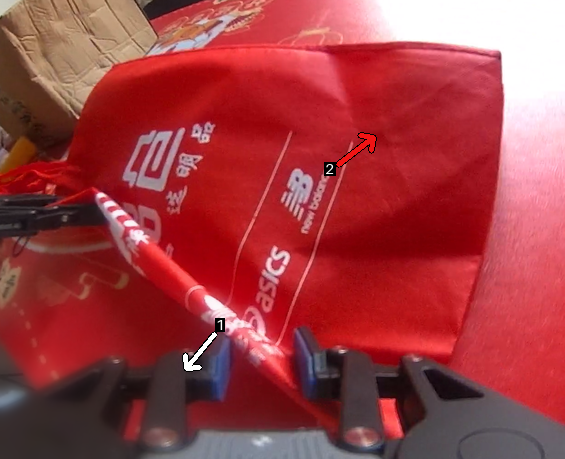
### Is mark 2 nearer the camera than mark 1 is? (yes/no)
no

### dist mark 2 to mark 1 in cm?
16.0 centimetres

